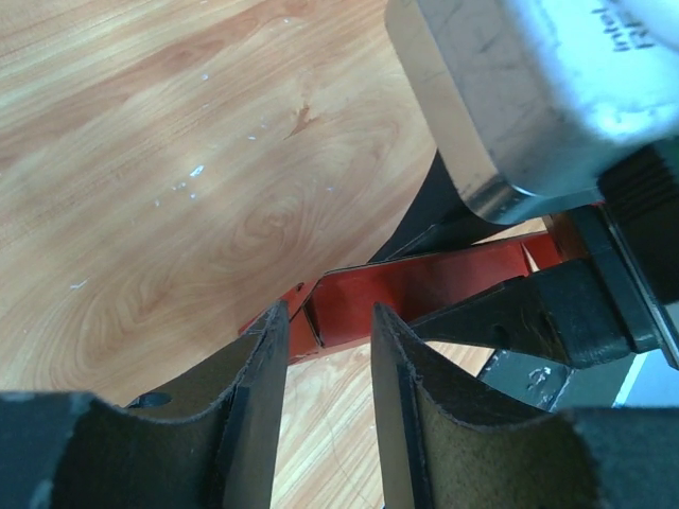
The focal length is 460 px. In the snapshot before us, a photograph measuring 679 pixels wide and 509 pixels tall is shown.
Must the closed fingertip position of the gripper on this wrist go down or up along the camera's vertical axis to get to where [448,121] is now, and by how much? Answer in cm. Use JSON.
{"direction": "up", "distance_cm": 3.7}

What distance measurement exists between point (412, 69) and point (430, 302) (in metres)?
0.133

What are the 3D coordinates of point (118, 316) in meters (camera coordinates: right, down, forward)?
(-0.102, 0.029, 0.208)

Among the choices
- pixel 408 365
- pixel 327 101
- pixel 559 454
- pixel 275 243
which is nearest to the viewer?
pixel 559 454

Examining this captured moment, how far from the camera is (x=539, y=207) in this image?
0.062 m

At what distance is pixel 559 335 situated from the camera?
0.322ft

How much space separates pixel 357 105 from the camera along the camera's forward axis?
0.296 metres

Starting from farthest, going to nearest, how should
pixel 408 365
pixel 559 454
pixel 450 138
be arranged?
pixel 408 365
pixel 450 138
pixel 559 454

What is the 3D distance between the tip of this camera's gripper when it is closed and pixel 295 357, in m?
0.036

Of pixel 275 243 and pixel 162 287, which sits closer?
pixel 162 287

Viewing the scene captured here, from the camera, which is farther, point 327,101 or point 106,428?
point 327,101

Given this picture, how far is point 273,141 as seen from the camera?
0.859 feet

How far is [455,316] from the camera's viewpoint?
154 mm

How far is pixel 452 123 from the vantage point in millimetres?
62

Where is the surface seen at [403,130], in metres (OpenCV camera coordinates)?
(0.044, -0.084, 0.313)

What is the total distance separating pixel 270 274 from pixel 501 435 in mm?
216

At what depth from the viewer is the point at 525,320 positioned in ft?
0.398

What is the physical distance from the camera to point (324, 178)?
0.275 m

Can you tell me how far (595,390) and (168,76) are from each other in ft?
1.235

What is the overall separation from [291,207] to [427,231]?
0.382ft

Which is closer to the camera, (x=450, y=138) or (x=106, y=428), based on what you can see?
(x=106, y=428)

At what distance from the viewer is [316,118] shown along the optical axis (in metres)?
0.280

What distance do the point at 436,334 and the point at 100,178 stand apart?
0.168 m

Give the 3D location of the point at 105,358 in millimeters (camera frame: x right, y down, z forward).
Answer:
(-105, 47, 203)

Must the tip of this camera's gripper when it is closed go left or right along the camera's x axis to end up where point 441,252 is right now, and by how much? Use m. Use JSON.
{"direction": "right", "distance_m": 0.045}

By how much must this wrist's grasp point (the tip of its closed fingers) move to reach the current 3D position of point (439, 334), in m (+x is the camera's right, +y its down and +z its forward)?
(0.040, 0.010, 0.017)

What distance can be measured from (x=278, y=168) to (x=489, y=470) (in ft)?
0.769
